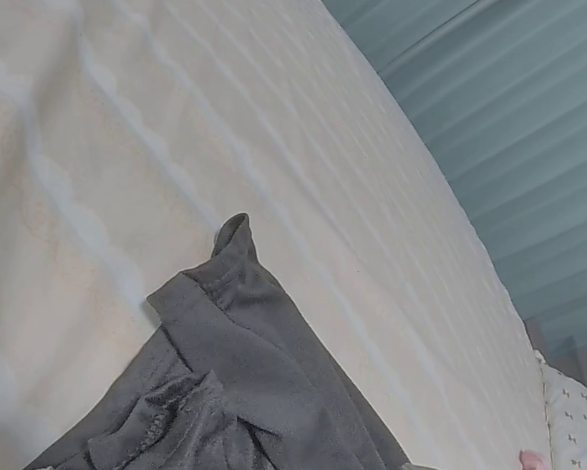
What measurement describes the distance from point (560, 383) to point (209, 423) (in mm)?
1550

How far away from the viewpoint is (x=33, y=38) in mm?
178

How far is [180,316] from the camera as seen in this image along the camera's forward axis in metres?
0.165

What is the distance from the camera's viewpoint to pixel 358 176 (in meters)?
0.488

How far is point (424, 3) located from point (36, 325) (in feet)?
5.270

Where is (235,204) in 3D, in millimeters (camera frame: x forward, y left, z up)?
(256, 40, 21)

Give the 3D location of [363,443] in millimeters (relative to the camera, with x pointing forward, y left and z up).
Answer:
(207, -47, -126)

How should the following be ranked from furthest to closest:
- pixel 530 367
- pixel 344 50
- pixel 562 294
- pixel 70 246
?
pixel 562 294
pixel 530 367
pixel 344 50
pixel 70 246

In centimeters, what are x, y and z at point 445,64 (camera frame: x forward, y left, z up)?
(136.5, -59.0, 65.5)

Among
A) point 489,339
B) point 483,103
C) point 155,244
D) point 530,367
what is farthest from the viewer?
point 483,103

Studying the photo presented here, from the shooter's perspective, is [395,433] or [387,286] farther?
[387,286]

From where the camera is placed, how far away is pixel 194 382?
0.145 meters

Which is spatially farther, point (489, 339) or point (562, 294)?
point (562, 294)

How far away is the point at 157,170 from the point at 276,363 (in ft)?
0.430

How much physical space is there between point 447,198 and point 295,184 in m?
0.827

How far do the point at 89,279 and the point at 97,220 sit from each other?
1.28 inches

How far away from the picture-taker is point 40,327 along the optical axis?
0.388 feet

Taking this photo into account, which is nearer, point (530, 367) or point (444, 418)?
point (444, 418)

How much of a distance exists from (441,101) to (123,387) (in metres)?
1.565

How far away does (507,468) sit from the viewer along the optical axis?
51.8 centimetres

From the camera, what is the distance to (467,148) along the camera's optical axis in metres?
1.461

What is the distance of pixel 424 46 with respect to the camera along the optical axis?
1353mm

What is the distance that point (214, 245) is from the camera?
21.9 centimetres
